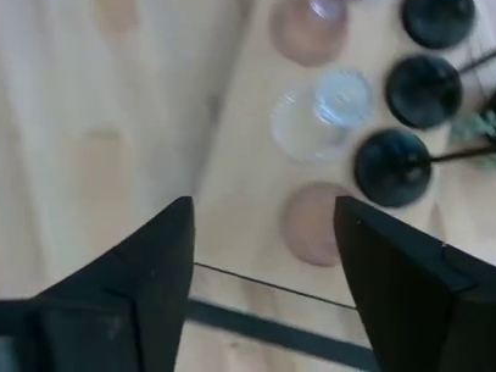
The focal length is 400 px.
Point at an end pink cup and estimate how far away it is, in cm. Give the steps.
Pixel: (317, 223)
Edge pixels: (305, 261), (320, 182)
Size in pixels = sqrt((320 - 305)^2 + (261 - 182)^2) = 80 px
Physical size ≈ 6.6 cm
Distance from the camera = focal length * physical size / size in pixels = 400 * 6.6 / 80 = 33.0 cm
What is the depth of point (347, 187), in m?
0.336
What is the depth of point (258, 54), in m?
0.346
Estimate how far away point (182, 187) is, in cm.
36.9
